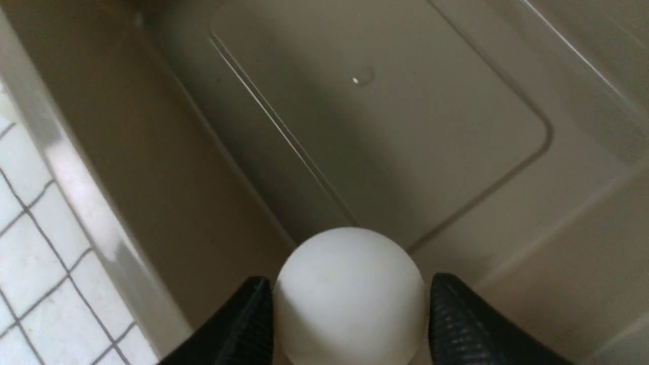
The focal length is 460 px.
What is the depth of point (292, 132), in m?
0.24
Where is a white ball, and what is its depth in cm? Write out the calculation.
Position in the image: (350, 292)
Endpoints: (274, 296), (425, 296)
Apparent span = 425 − 274 = 151 px
Actual span ≈ 3.6 cm
Distance = focal length × actual span / apparent span = 460 × 3.6 / 151 = 11.0 cm
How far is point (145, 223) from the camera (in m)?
0.15
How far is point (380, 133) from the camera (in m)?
0.23
